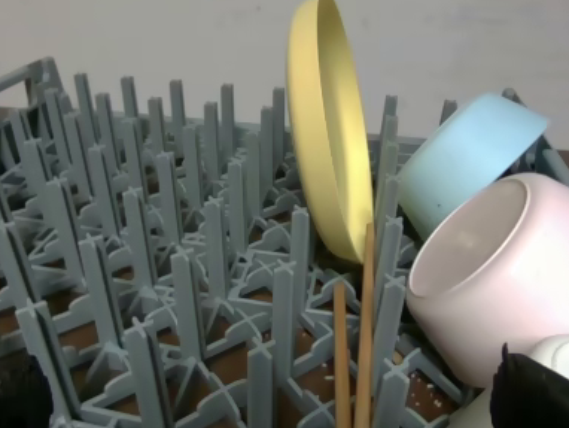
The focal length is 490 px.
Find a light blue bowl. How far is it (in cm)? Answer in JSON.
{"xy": [490, 130], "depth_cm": 30.5}
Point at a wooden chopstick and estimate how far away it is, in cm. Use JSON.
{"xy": [341, 351], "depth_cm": 25.7}
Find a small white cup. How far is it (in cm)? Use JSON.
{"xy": [523, 272], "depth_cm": 20.9}
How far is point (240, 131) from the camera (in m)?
0.495
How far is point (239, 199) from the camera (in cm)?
35.3
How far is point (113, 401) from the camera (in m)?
0.261
